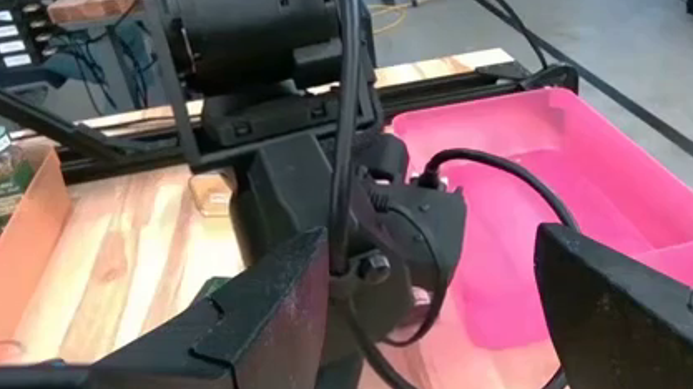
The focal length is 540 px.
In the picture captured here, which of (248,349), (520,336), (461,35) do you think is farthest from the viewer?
(461,35)

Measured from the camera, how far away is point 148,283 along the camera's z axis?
1.620 feet

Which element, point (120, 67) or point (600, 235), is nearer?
point (600, 235)

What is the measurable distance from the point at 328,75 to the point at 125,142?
526 mm

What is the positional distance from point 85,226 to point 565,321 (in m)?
0.573

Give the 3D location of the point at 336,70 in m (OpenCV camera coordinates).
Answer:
(-0.004, -0.050, 0.218)

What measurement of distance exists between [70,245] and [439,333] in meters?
0.376

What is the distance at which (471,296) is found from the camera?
36.8 centimetres

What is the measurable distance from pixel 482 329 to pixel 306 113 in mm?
227

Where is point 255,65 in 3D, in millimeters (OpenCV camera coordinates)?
(-35, -51, 214)

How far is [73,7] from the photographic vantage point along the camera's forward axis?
5.221 ft

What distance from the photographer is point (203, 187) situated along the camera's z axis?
21.65 inches

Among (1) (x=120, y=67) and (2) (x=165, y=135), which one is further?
(1) (x=120, y=67)

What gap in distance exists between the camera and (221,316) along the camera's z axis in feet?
0.233

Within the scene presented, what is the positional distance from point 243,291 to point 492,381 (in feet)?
1.067

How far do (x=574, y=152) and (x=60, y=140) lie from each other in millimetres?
567

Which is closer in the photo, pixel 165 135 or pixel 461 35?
pixel 165 135

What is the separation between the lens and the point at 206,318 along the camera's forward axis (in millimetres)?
71

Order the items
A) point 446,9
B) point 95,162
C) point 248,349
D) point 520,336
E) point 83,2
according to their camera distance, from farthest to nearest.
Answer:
point 446,9 → point 83,2 → point 95,162 → point 520,336 → point 248,349

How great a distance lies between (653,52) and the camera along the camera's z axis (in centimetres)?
258.1

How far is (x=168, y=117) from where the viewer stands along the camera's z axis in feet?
2.500

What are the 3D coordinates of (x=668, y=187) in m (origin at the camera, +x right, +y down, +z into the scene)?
(0.265, -0.006, 0.422)

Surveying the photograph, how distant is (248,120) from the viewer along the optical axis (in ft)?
0.713
